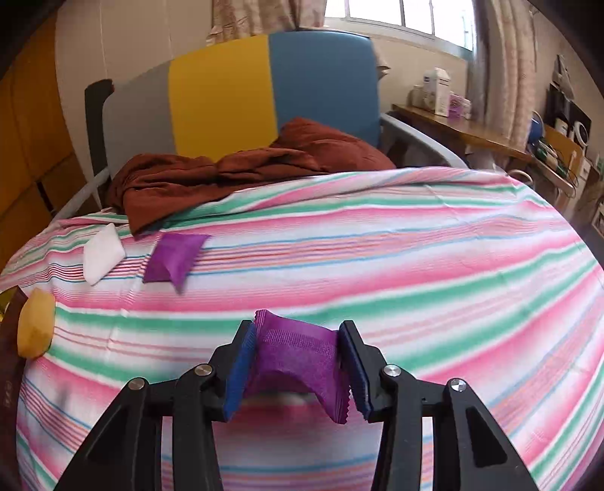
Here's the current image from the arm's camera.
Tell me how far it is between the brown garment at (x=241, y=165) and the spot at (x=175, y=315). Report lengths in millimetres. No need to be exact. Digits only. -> 189
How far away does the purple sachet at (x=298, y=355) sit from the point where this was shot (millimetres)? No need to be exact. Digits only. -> 106
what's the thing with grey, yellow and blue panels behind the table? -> a chair backrest
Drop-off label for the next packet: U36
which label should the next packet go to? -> The next packet should go to U36.
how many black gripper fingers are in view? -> two
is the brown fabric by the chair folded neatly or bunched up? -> It's bunched up in a loose heap.
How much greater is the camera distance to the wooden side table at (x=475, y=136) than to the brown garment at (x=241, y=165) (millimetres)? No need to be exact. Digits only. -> 252
